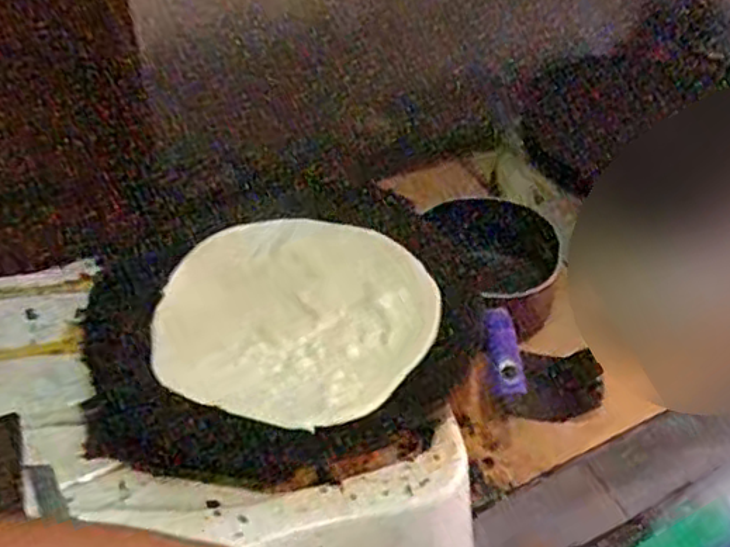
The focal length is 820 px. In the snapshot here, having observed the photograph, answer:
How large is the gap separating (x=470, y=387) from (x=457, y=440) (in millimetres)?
89

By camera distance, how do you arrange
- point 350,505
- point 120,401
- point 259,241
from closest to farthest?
1. point 350,505
2. point 120,401
3. point 259,241

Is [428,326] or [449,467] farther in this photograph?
[428,326]

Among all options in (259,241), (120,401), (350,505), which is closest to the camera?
(350,505)

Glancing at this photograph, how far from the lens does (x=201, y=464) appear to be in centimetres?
65.5

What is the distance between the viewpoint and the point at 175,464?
65.6 centimetres

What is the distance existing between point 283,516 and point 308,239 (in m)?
0.265

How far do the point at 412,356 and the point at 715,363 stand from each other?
23.73 inches

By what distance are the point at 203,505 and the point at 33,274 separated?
28.9 centimetres

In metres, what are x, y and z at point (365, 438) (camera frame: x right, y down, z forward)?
(0.001, 0.129, 0.652)

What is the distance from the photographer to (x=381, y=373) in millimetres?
679

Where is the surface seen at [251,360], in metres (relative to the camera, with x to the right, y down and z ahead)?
(-0.092, 0.071, 0.690)

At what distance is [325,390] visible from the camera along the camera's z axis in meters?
0.665

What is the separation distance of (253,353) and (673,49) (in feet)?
2.100

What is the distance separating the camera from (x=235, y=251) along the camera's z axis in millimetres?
752

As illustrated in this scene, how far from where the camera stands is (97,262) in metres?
0.786

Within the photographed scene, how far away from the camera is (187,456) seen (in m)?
0.654

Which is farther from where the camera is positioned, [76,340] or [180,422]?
[76,340]

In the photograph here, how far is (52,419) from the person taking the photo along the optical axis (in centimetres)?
68.5

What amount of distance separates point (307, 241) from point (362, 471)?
9.06 inches

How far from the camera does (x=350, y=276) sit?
769mm

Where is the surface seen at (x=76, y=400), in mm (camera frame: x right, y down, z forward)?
(-229, 101, 695)

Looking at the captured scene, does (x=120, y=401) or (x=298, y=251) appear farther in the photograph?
(x=298, y=251)
